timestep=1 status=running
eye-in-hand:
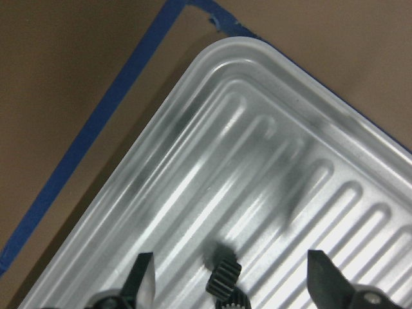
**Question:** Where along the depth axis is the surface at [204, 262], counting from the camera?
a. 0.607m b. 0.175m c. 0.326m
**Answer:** b

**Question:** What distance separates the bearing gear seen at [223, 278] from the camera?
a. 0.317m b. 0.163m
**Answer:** b

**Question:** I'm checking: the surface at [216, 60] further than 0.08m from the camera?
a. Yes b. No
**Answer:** a

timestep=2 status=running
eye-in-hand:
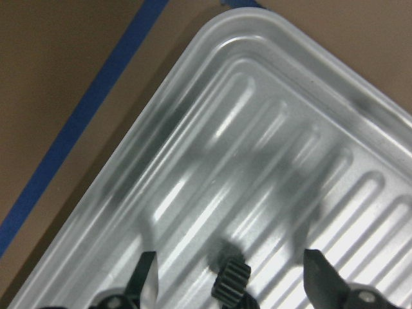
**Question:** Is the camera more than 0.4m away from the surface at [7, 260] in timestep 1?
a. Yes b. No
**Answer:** b

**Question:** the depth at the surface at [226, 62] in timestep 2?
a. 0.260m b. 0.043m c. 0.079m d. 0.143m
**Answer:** d

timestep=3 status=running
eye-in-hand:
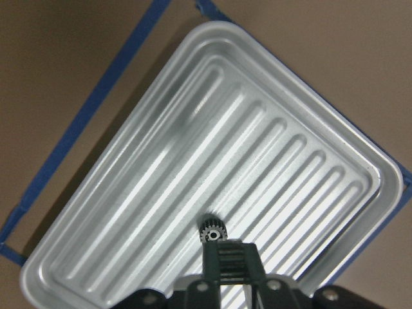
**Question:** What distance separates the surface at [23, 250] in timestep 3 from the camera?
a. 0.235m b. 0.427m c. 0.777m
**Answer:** a

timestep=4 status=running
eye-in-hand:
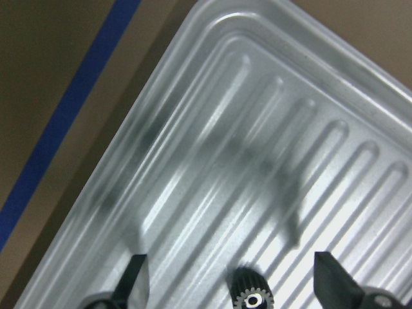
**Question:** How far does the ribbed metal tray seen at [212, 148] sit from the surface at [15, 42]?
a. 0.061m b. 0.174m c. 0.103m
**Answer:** c

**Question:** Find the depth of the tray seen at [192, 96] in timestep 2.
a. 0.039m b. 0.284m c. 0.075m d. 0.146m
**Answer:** d

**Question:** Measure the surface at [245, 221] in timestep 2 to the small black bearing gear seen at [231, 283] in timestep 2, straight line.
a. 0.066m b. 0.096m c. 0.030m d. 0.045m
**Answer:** c

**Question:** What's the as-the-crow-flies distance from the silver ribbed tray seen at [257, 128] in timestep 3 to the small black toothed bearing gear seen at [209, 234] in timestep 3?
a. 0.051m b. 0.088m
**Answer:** b

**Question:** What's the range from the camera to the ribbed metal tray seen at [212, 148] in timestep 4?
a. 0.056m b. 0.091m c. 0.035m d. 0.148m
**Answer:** d

